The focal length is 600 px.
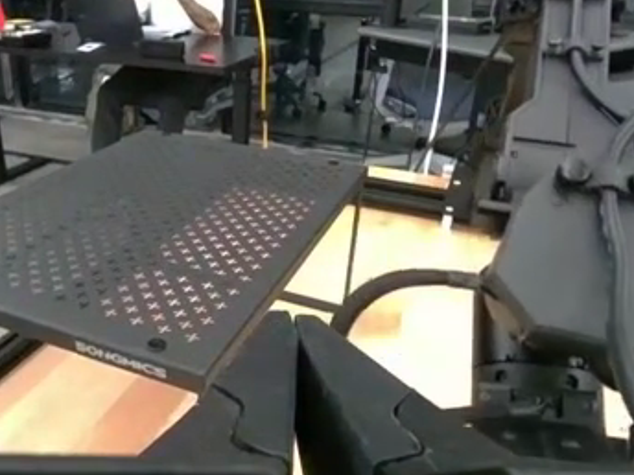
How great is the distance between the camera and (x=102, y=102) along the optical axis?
2.193 m

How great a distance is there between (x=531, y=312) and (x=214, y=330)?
0.453ft

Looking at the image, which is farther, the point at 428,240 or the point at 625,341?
the point at 428,240

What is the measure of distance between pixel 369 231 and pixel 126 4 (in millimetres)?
1683

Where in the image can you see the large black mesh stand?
[133,247]

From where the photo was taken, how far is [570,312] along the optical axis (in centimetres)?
24.6

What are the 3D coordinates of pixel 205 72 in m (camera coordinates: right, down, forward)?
(-0.371, -0.541, 1.927)

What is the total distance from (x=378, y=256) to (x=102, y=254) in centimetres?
38.4

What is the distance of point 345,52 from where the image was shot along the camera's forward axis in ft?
11.145

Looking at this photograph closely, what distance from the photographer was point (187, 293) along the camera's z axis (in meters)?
0.308

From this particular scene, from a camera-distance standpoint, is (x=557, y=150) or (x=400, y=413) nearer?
(x=400, y=413)

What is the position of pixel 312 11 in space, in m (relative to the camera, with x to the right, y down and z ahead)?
(-0.038, -1.228, 3.270)

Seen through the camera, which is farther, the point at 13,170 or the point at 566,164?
the point at 13,170

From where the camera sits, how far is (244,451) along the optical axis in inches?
2.31

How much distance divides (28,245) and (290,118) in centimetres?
320.8

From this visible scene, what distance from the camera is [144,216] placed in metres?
0.389

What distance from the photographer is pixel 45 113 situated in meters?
3.706

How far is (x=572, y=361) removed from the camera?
0.286m
